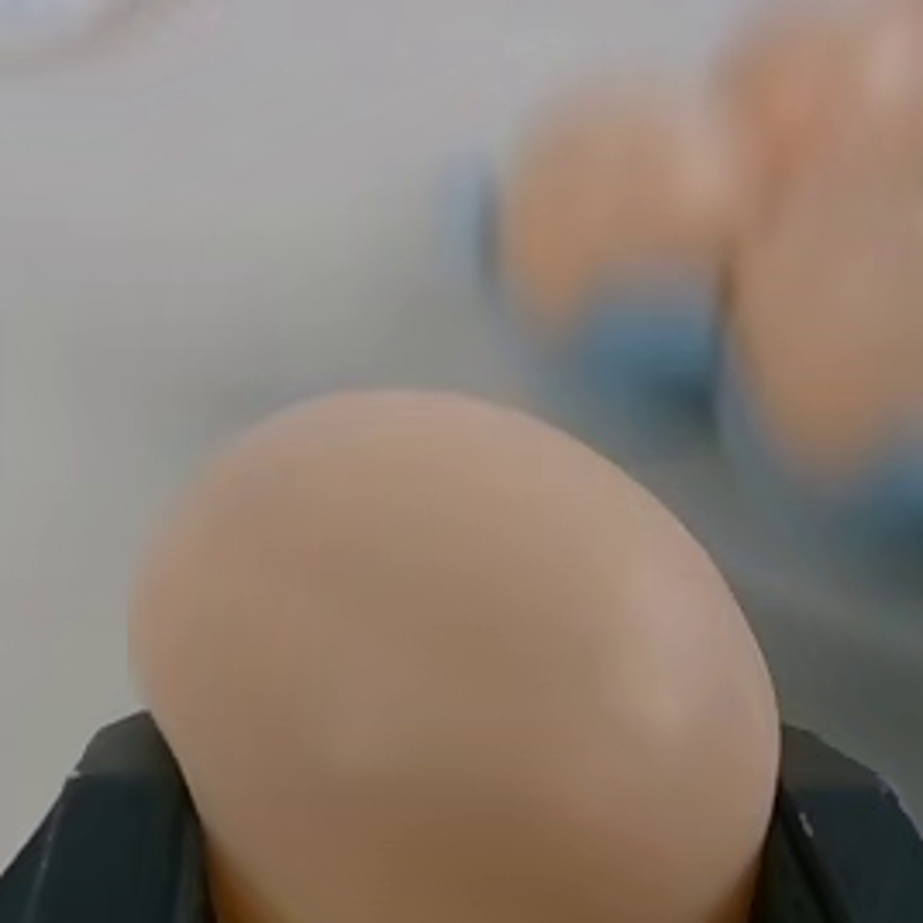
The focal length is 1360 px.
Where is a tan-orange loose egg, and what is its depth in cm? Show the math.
Position in the image: (449, 724)
Endpoints: (202, 815), (750, 630)
Size in pixels = √((750 − 202)² + (815 − 630)²) = 578 px
Physical size ≈ 3.5 cm
Depth = focal length × physical size / size in pixels = 1360 × 3.5 / 578 = 8.2 cm
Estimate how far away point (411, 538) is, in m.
0.080
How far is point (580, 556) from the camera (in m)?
0.079
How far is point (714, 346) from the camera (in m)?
0.179
